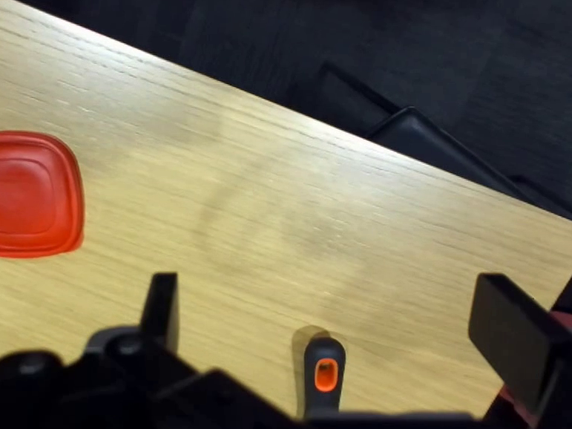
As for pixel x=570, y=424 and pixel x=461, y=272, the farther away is pixel x=461, y=272.
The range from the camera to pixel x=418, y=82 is 48.8 inches.
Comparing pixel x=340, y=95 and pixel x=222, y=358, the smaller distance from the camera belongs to pixel x=222, y=358.
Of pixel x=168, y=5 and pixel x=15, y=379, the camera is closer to pixel x=15, y=379.
